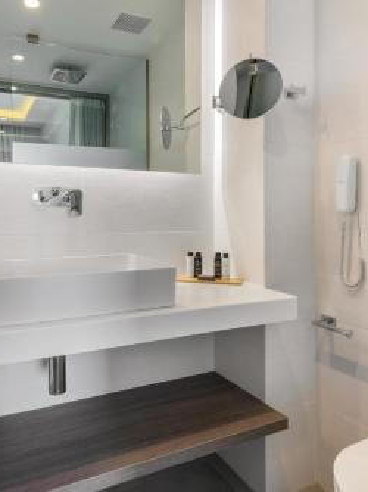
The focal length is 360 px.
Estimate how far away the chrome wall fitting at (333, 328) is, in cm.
152.8
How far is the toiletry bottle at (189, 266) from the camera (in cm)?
166.4
